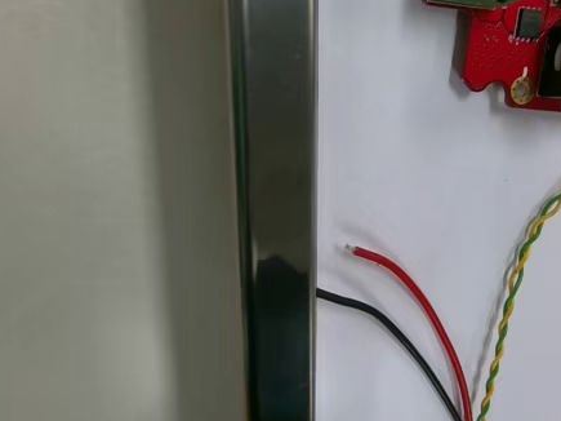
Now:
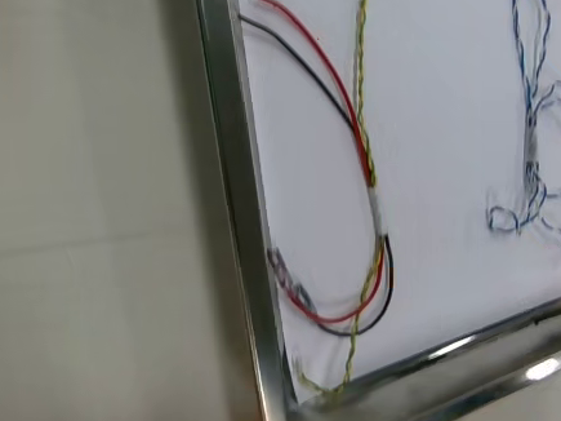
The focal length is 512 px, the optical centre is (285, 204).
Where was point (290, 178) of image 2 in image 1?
out of view
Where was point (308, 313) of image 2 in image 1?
out of view
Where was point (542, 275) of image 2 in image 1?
out of view
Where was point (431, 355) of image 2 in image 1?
out of view
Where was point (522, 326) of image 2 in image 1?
out of view
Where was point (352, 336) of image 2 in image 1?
out of view
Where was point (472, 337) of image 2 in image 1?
out of view
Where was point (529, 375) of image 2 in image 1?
out of view
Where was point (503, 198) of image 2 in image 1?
out of view
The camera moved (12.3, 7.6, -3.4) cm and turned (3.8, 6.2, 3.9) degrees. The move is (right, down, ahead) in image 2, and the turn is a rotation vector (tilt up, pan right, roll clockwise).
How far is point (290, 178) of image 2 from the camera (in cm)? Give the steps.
Match in image 1: out of view, so can't triangulate
Estimated depth ≈ 22.8 cm
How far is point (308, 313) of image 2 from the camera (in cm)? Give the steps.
Match in image 1: out of view, so can't triangulate
Estimated depth ≈ 24.4 cm
